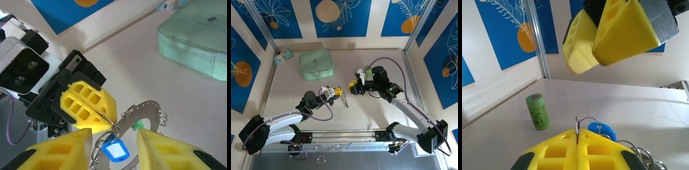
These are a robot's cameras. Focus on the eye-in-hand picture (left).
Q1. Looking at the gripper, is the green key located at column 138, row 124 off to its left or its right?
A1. right

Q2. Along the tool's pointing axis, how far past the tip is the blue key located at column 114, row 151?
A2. about 2.6 centimeters

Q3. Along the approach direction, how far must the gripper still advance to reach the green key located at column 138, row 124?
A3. about 6.3 centimeters

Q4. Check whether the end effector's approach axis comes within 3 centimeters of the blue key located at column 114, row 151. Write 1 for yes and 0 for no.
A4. 0

